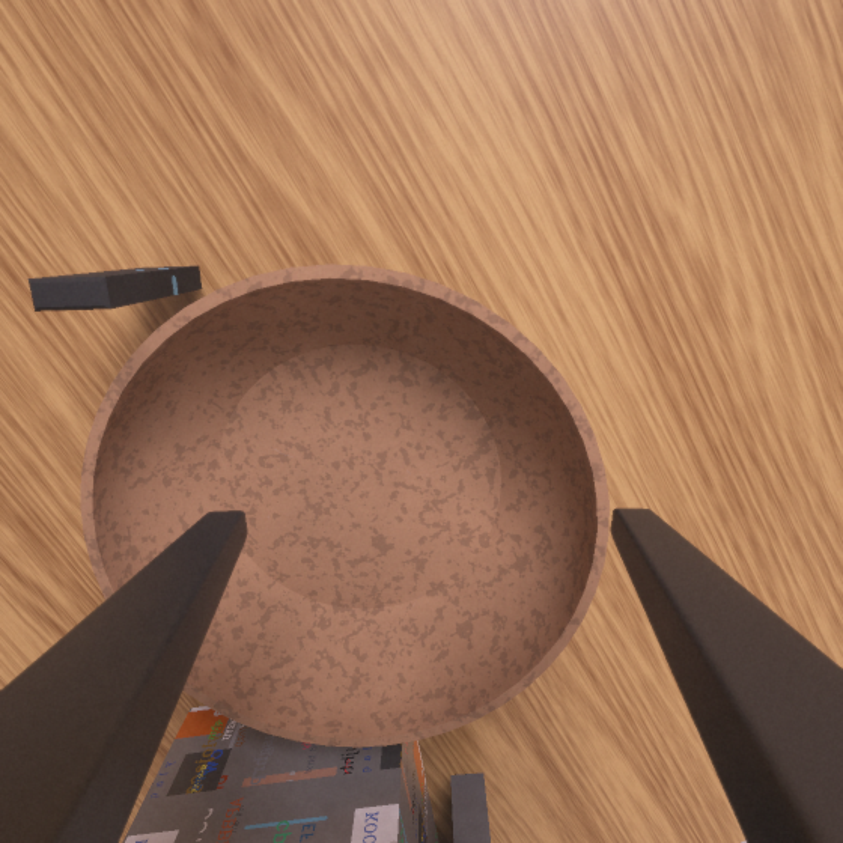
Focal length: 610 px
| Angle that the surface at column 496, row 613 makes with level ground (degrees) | 51 |
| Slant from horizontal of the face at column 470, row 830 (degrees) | 90 |
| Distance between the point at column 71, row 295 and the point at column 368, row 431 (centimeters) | 8.1 |
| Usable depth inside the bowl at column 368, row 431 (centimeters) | 3.2 |
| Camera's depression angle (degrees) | 73 |
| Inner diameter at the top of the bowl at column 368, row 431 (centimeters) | 12.2 |
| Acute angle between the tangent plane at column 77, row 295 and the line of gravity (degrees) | 90 |
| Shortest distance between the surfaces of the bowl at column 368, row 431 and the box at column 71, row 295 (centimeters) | 0.6 |
